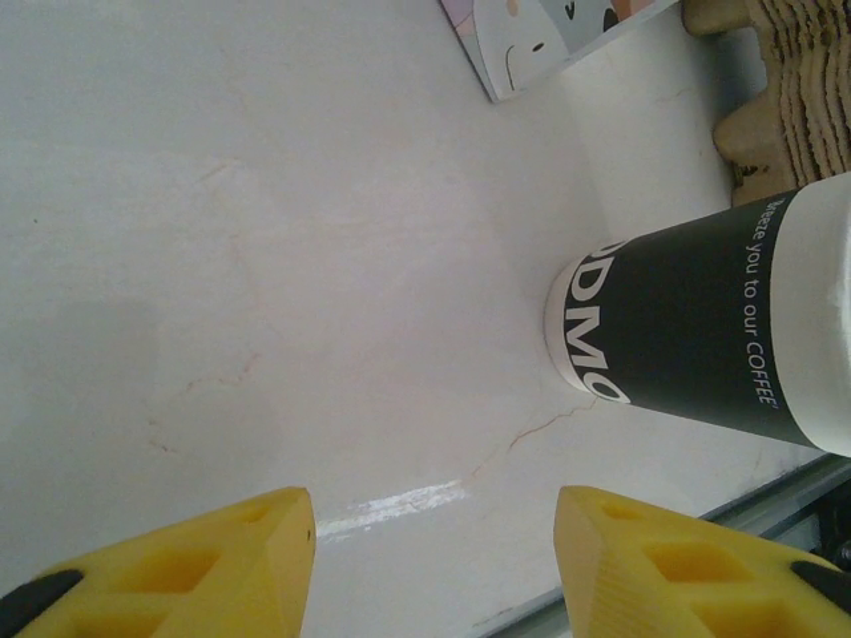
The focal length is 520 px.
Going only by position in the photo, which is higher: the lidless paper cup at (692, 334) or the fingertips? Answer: the lidless paper cup at (692, 334)
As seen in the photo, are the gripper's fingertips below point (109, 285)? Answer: yes
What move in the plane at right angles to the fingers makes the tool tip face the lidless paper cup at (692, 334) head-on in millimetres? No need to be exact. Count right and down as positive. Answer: [+77, -1]
